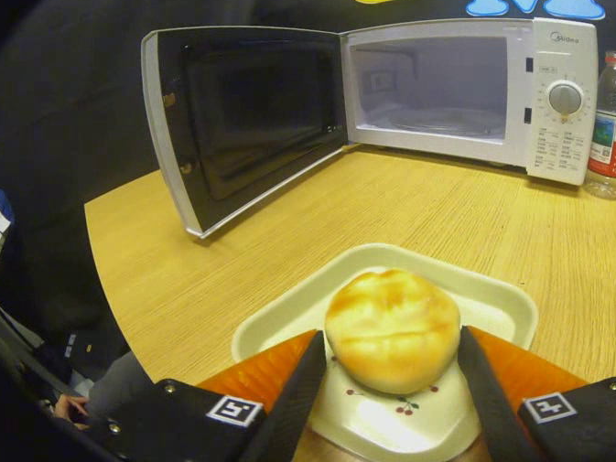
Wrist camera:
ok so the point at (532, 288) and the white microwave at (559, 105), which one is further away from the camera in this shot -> the white microwave at (559, 105)
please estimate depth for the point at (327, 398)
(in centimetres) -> 14.0 centimetres
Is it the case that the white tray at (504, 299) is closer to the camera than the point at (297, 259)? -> yes
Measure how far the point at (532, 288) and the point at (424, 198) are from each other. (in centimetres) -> 19.6 centimetres
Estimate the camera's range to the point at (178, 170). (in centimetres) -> 27.5 centimetres
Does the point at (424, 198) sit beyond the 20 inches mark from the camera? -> no
